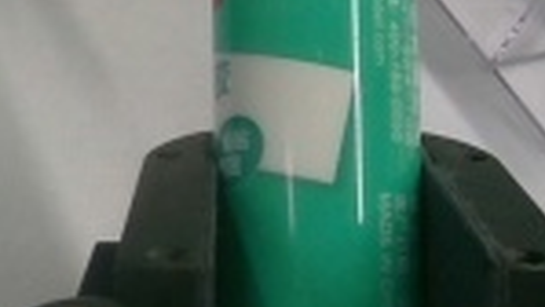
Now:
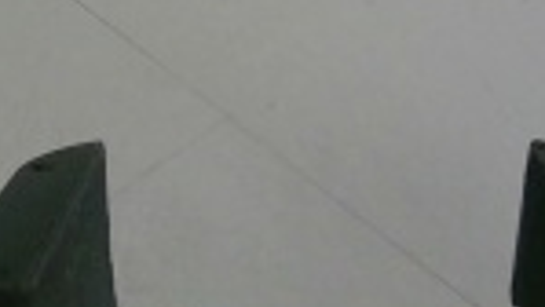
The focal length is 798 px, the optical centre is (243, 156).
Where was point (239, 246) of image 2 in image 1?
out of view
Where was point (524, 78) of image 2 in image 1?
out of view
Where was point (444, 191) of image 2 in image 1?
out of view
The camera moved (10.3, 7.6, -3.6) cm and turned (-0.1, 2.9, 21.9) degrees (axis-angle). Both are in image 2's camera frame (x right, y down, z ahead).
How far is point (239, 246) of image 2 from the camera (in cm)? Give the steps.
Same point in image 1: out of view, so can't triangulate
Depth by eye ~ 16.9 cm
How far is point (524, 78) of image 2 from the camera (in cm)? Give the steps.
Same point in image 1: out of view, so can't triangulate
Depth by eye ~ 20.7 cm
